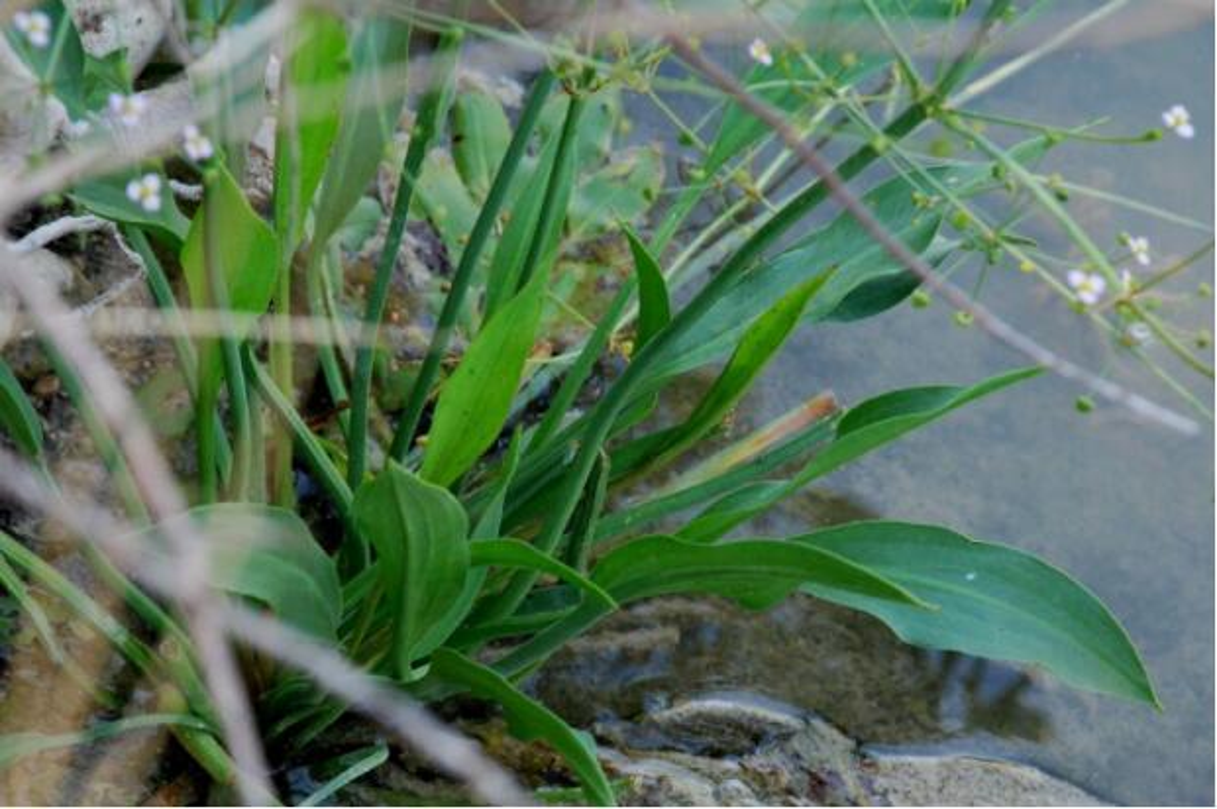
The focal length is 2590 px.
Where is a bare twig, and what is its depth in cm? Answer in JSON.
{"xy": [915, 260], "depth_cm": 64.6}
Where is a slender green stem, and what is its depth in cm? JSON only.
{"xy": [391, 248], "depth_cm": 92.2}
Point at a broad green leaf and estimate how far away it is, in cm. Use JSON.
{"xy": [707, 576], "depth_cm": 87.4}
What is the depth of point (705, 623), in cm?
109.9
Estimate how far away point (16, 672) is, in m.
0.958
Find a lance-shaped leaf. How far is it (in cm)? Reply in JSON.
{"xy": [848, 446], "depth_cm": 88.9}
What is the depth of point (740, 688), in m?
1.076
